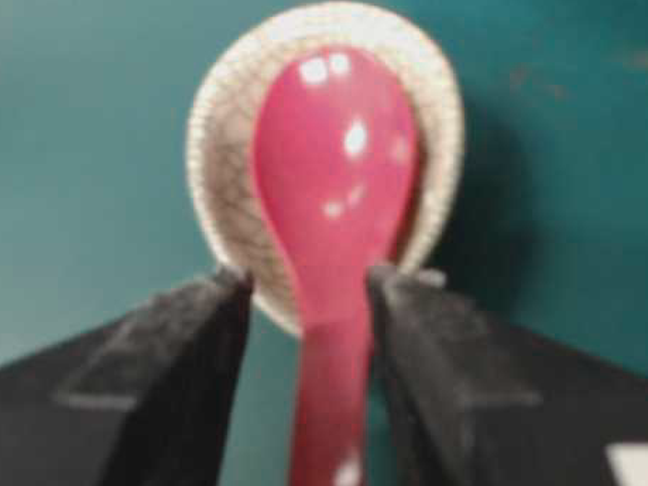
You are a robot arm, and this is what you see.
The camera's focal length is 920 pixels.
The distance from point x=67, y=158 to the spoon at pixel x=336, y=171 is 9.0 centimeters.
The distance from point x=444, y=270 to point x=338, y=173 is 3.5 centimeters.
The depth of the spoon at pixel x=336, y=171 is 21.9 centimeters.
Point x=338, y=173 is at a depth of 21.9 centimeters.
